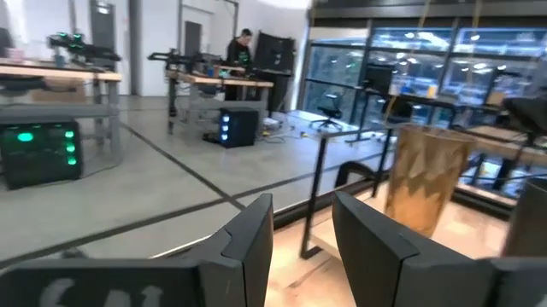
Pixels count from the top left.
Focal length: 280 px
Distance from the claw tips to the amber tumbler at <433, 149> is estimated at 0.262 meters.
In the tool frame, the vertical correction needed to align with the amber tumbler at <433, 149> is 0.043 meters down.
